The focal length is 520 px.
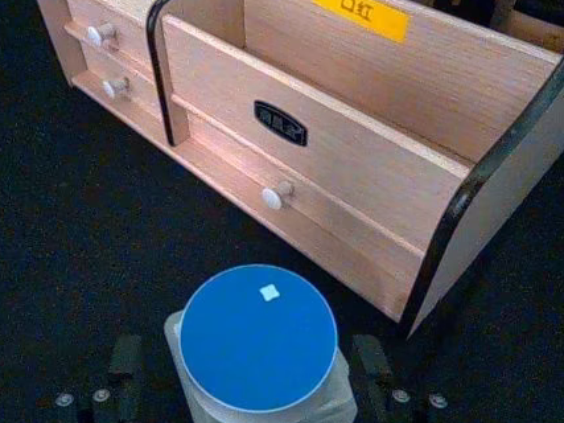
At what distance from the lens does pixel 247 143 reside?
0.253 metres

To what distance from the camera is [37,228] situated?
0.886 feet

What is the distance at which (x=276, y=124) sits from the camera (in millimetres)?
227

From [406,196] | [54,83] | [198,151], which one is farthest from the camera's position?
[54,83]

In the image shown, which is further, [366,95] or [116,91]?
[116,91]

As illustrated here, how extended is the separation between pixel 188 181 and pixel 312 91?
0.378 feet

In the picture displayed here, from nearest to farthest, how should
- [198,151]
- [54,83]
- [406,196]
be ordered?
[406,196] → [198,151] → [54,83]

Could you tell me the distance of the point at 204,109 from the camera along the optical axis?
264 mm

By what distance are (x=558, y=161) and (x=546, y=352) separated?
0.393 ft

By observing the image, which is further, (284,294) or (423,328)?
(423,328)

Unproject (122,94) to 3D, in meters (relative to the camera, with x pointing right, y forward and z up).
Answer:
(-0.104, 0.325, 0.076)

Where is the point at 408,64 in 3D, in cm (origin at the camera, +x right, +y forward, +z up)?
(5.5, 23.4, 6.5)

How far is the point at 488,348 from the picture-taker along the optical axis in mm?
235

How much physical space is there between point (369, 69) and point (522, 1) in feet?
0.225

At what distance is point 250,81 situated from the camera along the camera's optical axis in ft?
0.731

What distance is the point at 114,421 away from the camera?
12.6 cm

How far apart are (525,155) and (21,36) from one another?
372mm

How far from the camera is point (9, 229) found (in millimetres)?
269

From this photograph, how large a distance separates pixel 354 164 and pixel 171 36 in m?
0.110

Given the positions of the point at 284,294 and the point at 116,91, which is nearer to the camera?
the point at 284,294

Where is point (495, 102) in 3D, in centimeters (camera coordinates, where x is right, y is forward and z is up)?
(8.6, 21.8, 4.4)

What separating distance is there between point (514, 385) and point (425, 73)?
13.4cm

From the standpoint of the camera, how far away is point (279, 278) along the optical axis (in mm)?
177
